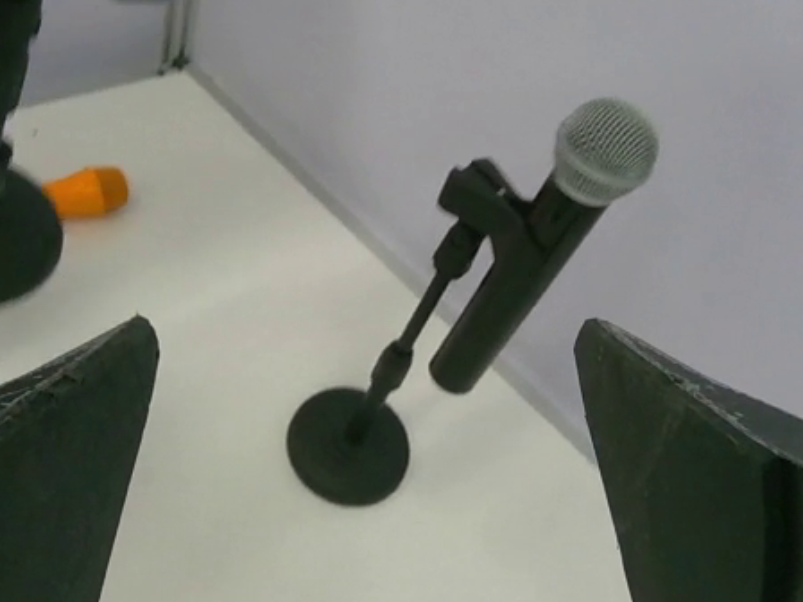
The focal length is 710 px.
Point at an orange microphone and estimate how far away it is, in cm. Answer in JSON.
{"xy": [95, 190], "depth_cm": 67.9}
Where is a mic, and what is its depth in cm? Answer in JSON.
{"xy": [606, 144], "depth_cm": 34.0}
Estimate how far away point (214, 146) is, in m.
0.842
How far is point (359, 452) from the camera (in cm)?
60.0
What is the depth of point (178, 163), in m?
0.803
